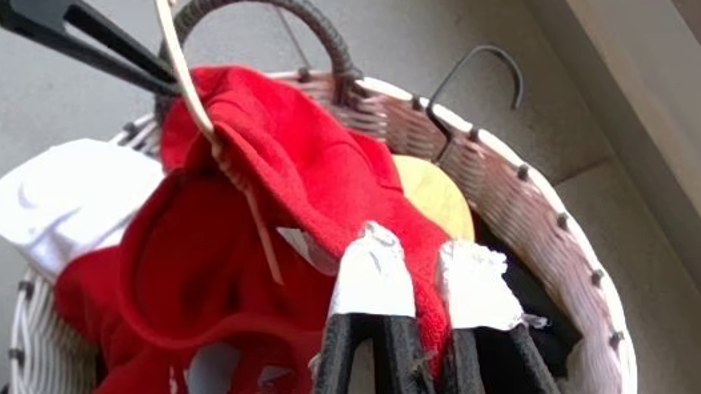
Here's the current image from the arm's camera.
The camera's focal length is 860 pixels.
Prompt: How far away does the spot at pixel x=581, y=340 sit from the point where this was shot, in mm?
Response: roughly 539mm

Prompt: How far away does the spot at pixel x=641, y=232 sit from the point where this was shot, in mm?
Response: roughly 871mm

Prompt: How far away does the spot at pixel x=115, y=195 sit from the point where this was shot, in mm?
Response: roughly 515mm

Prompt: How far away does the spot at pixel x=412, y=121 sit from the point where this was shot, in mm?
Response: roughly 560mm

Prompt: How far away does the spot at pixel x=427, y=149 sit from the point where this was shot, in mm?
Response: roughly 569mm

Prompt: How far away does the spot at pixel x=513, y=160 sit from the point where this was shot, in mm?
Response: roughly 534mm

